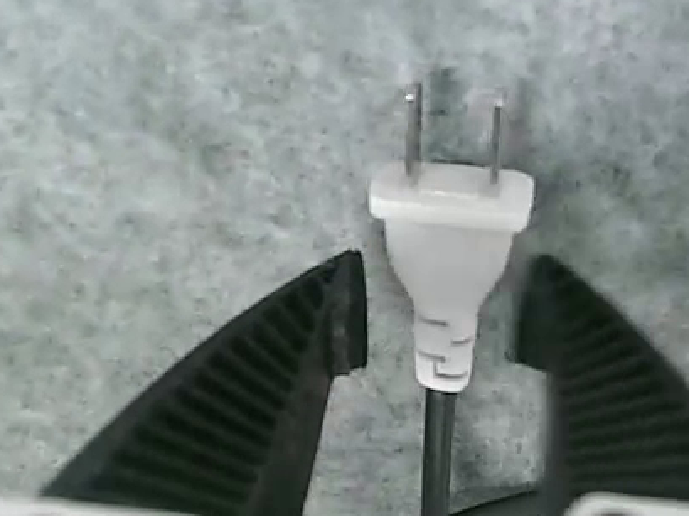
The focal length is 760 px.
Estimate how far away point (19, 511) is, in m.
0.072
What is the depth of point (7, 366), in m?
0.136
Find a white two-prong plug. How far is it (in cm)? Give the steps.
Pixel: (453, 216)
Edges: (371, 210), (506, 260)
Apparent span = √((506 - 371)² + (260 - 210)²) = 144 px
True span ≈ 2.3 cm
Distance = focal length · true span / apparent span = 760 · 2.3 / 144 = 12.1 cm
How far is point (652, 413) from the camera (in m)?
0.091
